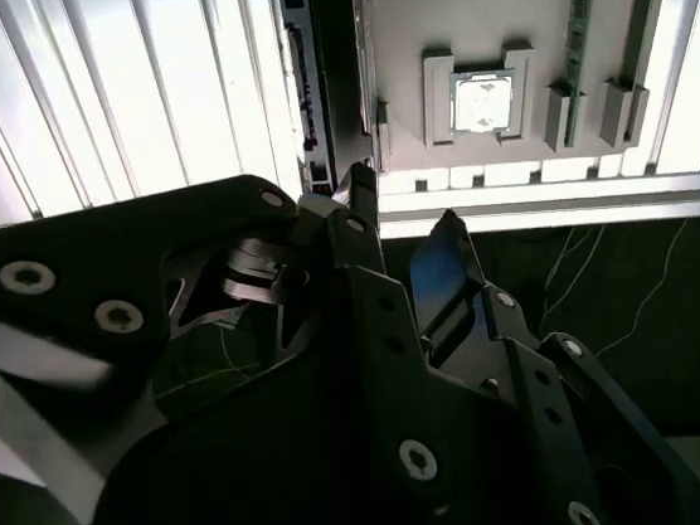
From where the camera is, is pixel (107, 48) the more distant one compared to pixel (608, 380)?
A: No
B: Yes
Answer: B
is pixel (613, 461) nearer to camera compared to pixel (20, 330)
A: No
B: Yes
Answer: A
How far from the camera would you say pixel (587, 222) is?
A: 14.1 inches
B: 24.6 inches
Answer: A
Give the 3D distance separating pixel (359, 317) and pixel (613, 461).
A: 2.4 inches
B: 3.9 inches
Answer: A
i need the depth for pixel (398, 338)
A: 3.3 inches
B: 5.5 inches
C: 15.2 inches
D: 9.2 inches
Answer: A
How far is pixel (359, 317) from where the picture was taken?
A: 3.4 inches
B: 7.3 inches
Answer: A
